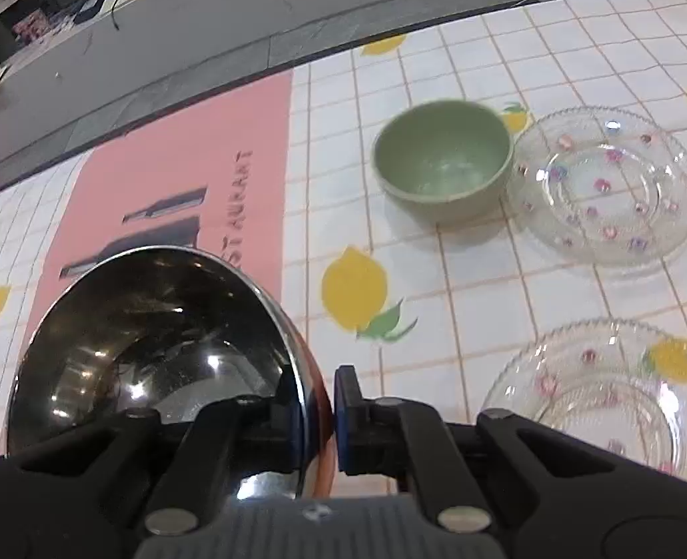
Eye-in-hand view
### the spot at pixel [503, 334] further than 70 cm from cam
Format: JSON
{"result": false}

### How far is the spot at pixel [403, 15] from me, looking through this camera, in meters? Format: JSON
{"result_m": 1.290}

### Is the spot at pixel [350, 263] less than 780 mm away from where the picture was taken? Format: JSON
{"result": true}

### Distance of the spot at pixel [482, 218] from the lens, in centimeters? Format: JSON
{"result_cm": 35.1}

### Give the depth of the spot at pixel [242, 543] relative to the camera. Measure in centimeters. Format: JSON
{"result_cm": 5.2}

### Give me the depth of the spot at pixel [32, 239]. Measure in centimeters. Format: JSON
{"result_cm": 53.3}

